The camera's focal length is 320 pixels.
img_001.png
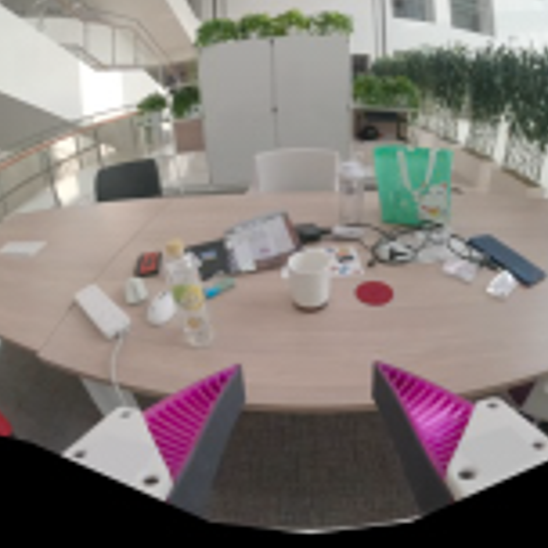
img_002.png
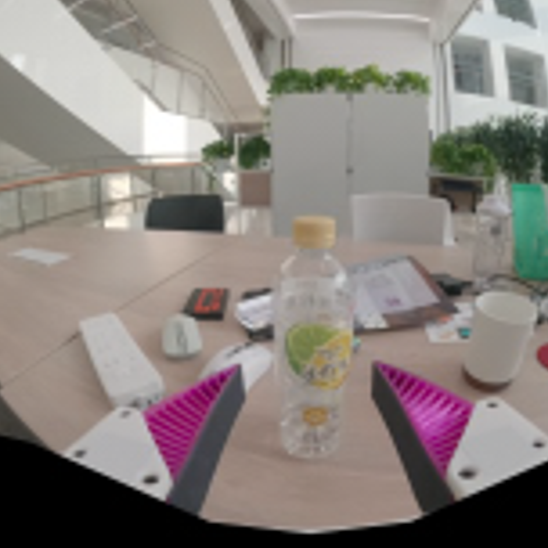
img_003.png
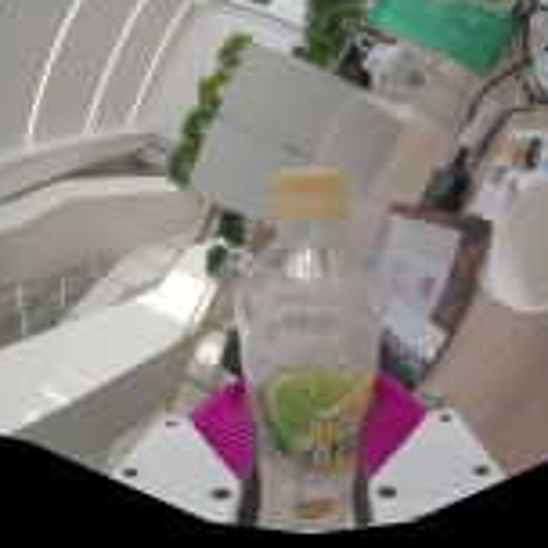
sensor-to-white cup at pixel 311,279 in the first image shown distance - 62.2cm
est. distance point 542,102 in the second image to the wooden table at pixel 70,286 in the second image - 840.3cm
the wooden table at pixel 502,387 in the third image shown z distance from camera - 21.9cm
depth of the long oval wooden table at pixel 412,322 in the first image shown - 60.5cm
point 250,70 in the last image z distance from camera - 240.3cm
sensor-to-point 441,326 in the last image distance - 33.2cm
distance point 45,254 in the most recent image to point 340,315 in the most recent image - 637.4cm
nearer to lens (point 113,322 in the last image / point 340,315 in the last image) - point 340,315 in the last image
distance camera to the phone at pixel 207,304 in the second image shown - 58.0cm
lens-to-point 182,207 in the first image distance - 127.7cm
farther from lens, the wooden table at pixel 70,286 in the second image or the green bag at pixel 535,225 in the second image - the wooden table
